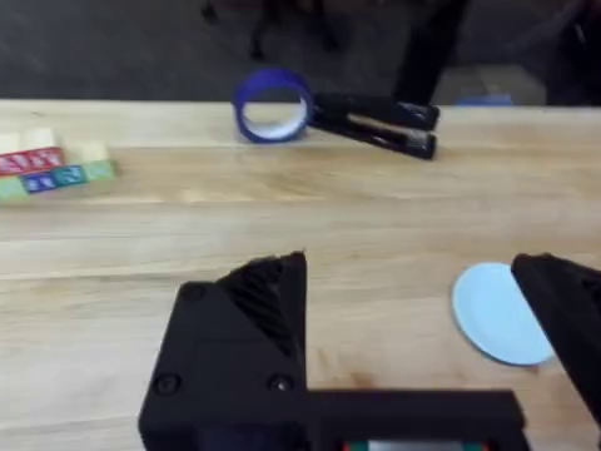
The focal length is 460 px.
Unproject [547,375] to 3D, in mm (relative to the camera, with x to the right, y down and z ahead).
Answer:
(240, 145, 437)

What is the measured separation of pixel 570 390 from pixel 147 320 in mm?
408

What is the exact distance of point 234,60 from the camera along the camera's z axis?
7.790 ft

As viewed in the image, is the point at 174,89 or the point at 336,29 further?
the point at 336,29

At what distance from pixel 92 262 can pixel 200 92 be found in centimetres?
189.7

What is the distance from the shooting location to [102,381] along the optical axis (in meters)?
0.394

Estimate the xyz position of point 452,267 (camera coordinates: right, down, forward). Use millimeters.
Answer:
(169, 47, 503)

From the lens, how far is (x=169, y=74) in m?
2.269

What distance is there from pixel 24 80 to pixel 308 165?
214.5 cm

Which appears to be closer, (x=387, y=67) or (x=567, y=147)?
(x=567, y=147)

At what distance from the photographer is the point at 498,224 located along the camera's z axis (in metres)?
0.548

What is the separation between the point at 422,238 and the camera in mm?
524

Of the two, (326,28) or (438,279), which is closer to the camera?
(438,279)

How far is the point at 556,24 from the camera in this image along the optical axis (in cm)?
271.9

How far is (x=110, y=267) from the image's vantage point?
18.19 inches

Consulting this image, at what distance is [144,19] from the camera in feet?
8.322

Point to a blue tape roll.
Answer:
(271, 105)

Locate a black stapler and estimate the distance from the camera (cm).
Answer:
(373, 124), 61.0 cm

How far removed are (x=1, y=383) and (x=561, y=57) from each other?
2893 millimetres
